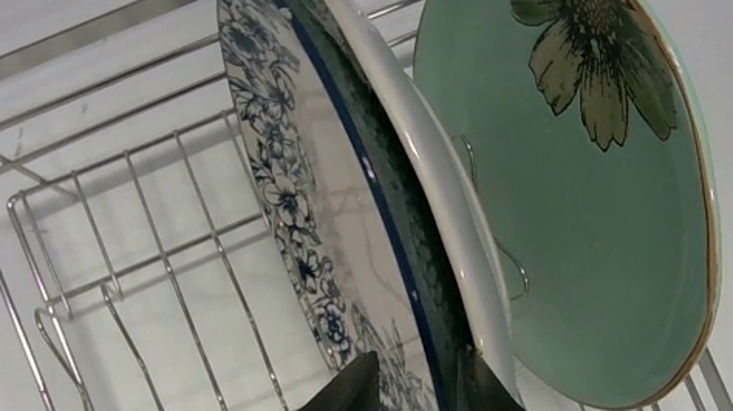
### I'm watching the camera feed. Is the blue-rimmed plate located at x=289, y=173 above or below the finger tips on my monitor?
Above

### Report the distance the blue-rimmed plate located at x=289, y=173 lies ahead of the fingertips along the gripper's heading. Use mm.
About 153mm

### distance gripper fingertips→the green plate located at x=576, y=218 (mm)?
About 117mm

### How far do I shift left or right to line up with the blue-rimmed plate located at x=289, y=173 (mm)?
67mm left

